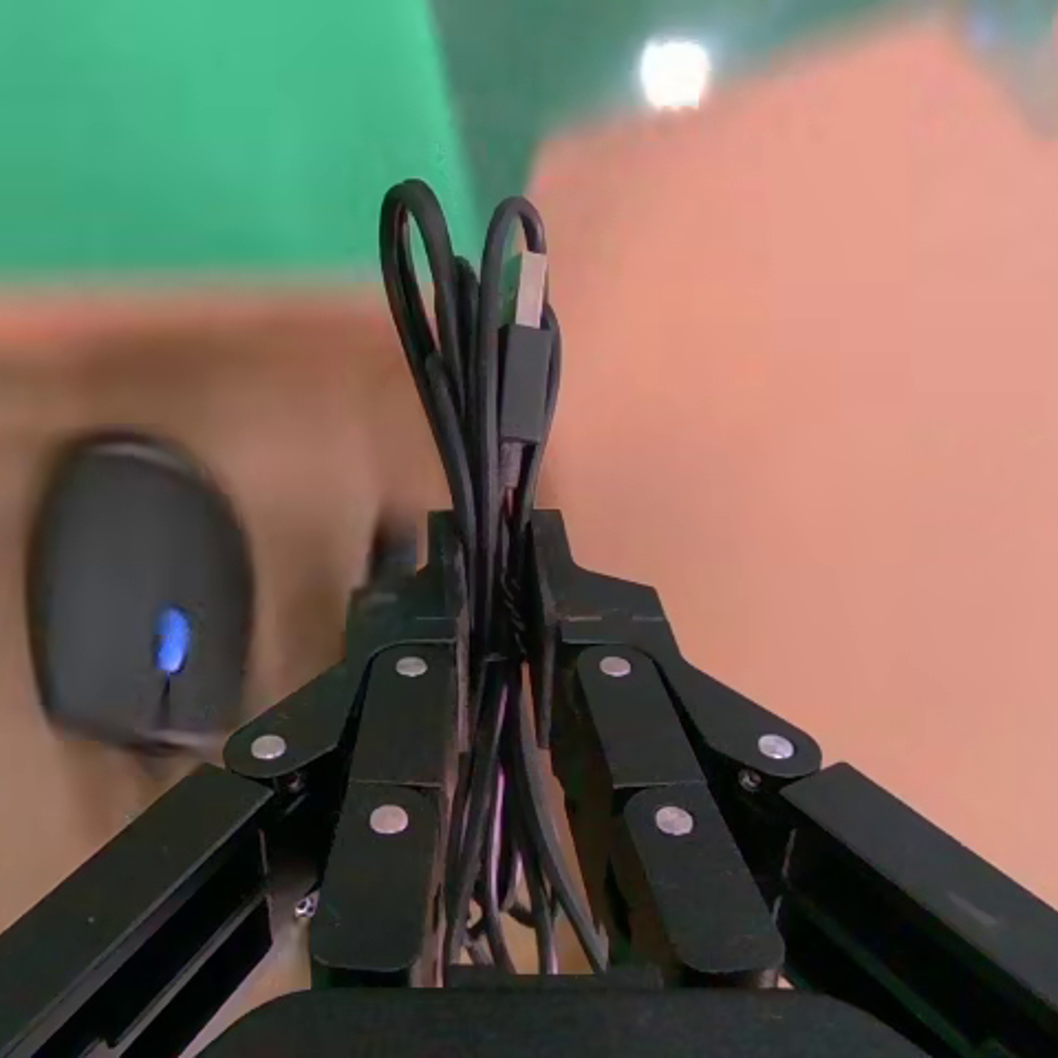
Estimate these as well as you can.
the mouse located at x=139, y=563_width (millimeters) ... 66
the mouse located at x=139, y=563 longest visible dimension (millimeters) ... 97
